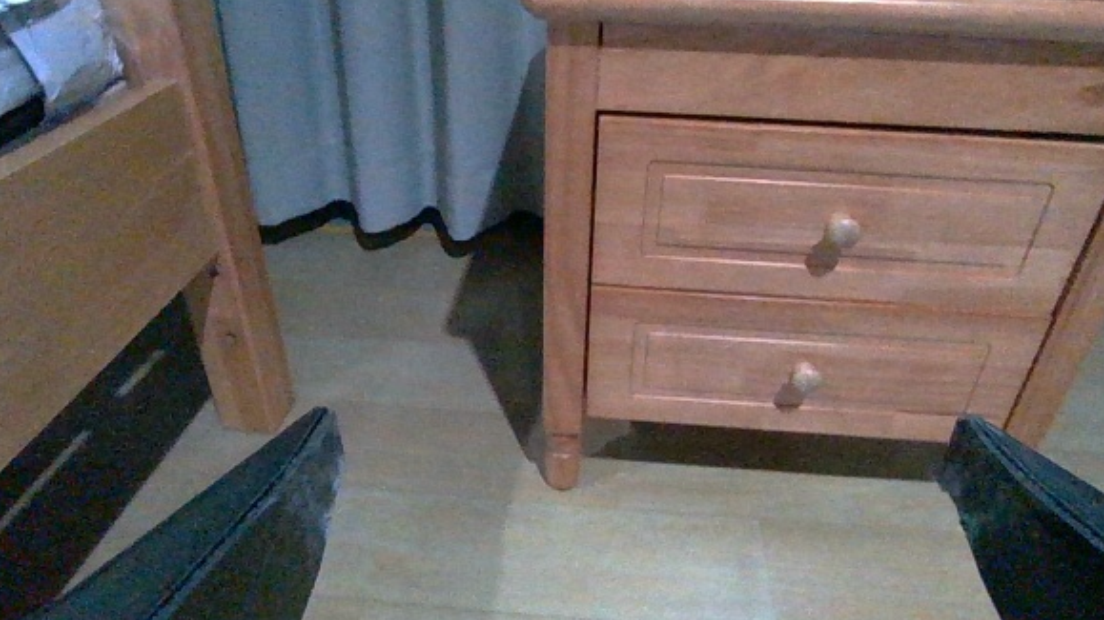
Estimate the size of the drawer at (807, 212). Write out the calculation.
Physical size ≈ 35.3 cm
Edge pixels: (594, 199), (1087, 231)
Size in the image = sqrt((1087 - 594)^2 + (231 - 199)^2) = 494 px
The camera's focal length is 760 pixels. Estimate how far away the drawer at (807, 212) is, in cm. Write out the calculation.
Depth = focal length * physical size / size in the image = 760 * 35.3 / 494 = 54.3 cm
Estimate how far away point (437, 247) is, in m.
1.11
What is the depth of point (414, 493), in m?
0.73
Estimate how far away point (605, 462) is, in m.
0.77
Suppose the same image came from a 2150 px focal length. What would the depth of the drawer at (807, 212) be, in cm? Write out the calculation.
Depth = focal length * physical size / size in the image = 2150 * 35.3 / 494 = 153.6 cm
